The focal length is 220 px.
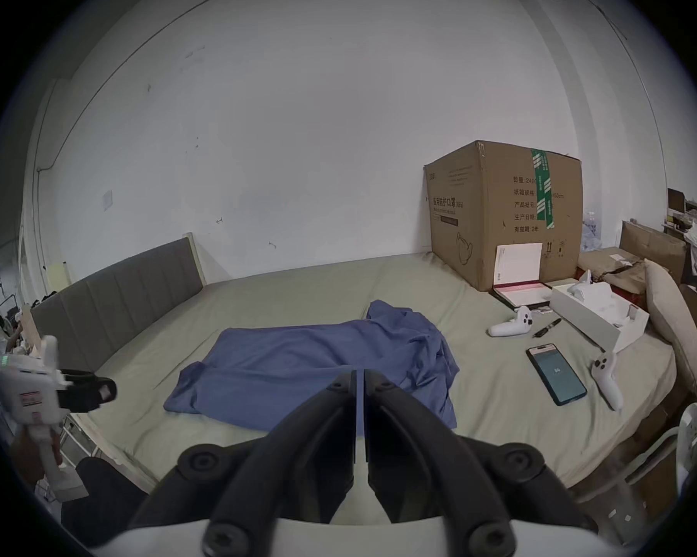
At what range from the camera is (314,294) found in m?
0.853

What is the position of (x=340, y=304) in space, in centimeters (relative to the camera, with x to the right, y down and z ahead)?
(-2.7, 8.8, 73.0)

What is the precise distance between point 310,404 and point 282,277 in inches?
43.89

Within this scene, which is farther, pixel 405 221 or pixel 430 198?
pixel 405 221

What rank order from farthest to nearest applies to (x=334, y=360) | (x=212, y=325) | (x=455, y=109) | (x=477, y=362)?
(x=455, y=109) → (x=212, y=325) → (x=334, y=360) → (x=477, y=362)

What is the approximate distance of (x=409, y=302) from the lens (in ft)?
2.195

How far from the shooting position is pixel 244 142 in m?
1.049

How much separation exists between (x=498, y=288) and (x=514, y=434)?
536mm

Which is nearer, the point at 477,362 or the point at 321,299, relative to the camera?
the point at 477,362

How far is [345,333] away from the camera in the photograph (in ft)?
1.773

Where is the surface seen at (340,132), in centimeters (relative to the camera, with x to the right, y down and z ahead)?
(-4.8, -79.9, 103.3)

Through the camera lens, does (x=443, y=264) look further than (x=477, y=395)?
Yes

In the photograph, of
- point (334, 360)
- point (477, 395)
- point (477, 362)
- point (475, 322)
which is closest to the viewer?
point (477, 395)

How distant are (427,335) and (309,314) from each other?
383 mm

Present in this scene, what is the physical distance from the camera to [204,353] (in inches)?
21.22

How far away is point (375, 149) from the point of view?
1.059 m

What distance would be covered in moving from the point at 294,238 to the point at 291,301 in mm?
536

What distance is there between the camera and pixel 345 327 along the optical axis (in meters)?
0.569

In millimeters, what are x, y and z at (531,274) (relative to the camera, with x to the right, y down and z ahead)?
(659, -18, 611)

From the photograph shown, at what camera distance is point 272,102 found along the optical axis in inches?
37.96

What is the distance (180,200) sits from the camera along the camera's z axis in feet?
3.824

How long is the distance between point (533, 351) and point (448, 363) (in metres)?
0.212

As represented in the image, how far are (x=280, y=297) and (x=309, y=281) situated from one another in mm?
184
